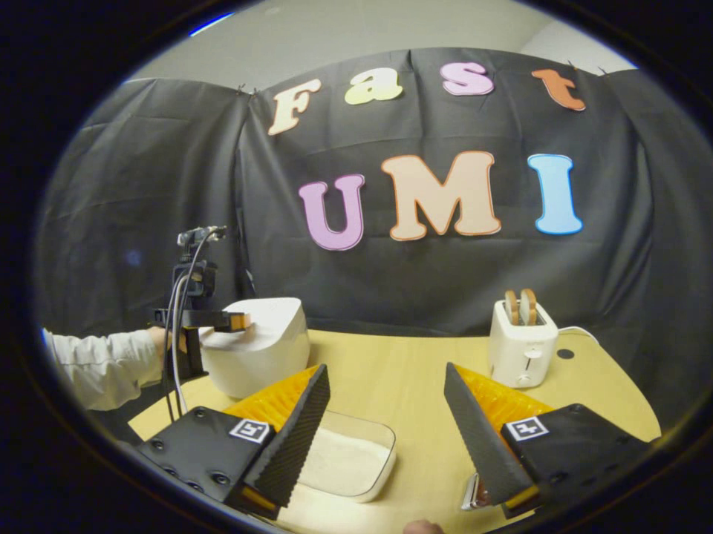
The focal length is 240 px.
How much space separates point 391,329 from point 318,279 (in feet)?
1.186

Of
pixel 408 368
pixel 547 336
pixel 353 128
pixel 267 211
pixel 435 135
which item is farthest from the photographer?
pixel 267 211

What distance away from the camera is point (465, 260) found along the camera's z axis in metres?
0.704

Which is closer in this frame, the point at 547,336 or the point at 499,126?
the point at 547,336

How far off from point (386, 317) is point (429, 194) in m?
0.517

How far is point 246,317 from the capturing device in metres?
0.396

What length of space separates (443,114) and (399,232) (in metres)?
0.511

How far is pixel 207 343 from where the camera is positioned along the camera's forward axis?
0.378 metres

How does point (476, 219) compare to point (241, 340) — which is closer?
point (241, 340)

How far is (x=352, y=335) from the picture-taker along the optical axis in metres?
0.761

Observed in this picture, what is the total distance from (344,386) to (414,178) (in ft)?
2.353

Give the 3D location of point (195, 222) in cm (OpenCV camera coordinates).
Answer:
(-66.9, -20.5, 79.9)

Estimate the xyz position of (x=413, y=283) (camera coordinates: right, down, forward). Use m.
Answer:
(0.194, 0.065, 0.795)

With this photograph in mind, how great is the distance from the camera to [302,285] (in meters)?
0.985

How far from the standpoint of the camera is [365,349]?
2.186ft

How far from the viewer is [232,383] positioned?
399mm

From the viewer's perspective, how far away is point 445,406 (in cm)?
38.7

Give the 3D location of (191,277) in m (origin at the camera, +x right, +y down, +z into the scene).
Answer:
(-0.248, 0.016, 0.292)

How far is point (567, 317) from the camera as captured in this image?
1.814 ft

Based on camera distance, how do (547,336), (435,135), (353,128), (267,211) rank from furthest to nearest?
(267,211) > (353,128) > (435,135) > (547,336)

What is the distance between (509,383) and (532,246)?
1.589 feet

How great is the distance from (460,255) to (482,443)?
718 millimetres
